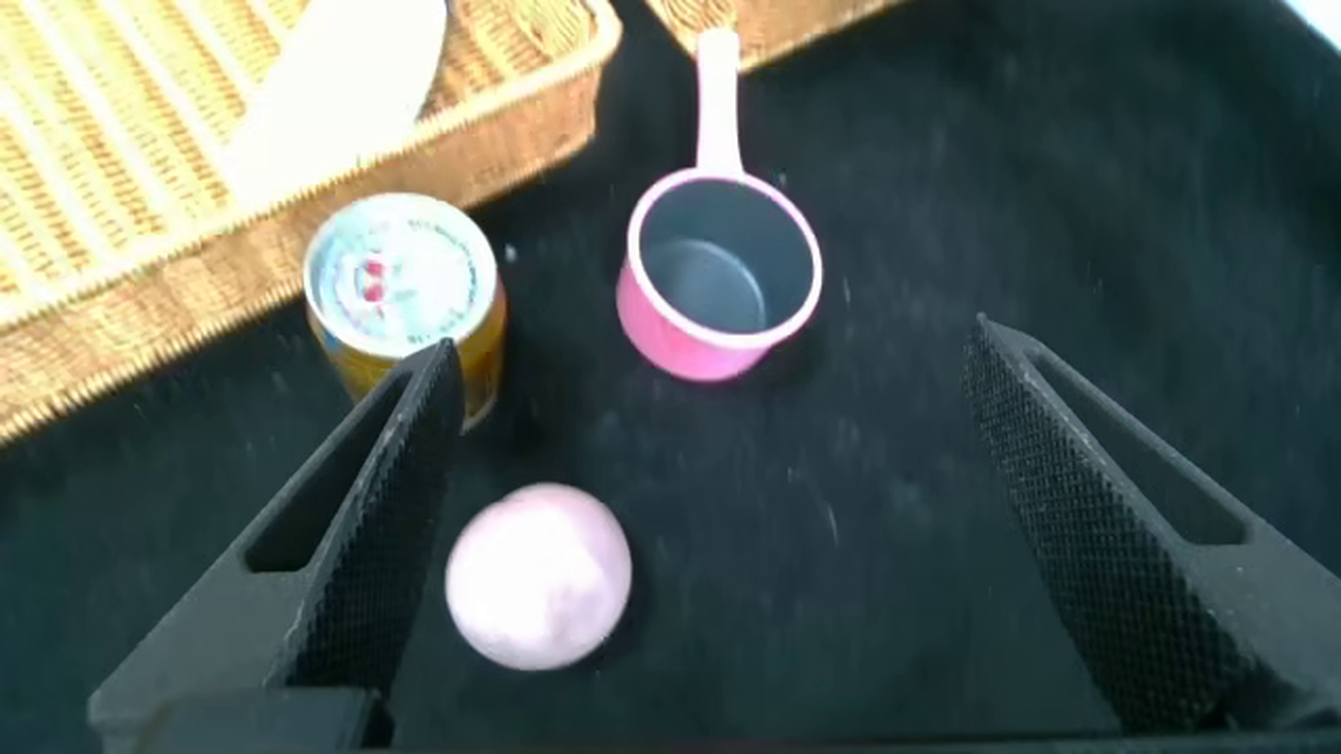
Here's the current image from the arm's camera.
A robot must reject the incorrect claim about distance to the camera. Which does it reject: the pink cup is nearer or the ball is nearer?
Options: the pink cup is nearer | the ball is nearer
the pink cup is nearer
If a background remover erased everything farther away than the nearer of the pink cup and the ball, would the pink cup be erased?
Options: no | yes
yes
